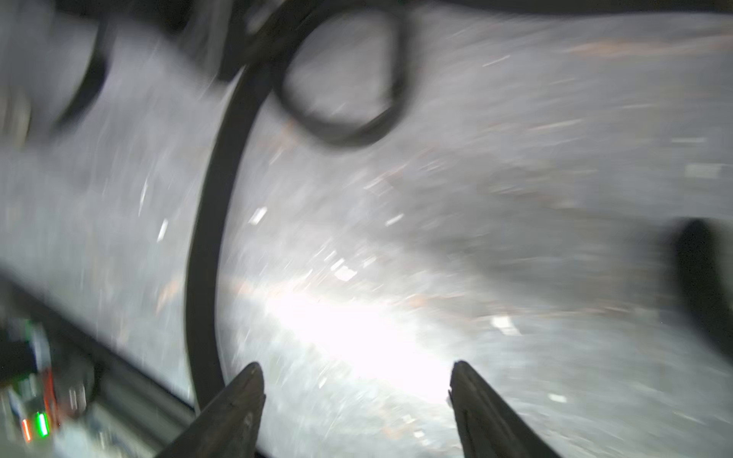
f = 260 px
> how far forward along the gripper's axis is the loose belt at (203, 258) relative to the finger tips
158 millimeters forward.
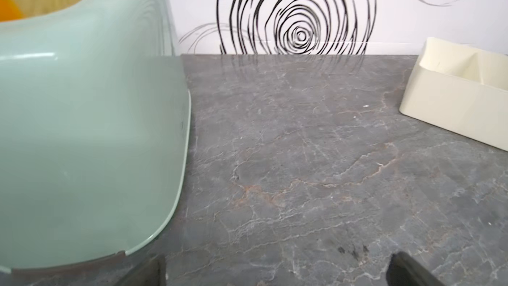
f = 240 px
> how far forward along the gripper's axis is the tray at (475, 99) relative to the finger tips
210 millimeters forward.
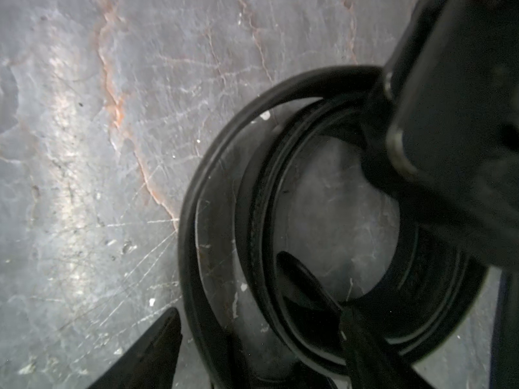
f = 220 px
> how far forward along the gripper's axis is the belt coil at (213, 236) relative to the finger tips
39 millimeters forward.
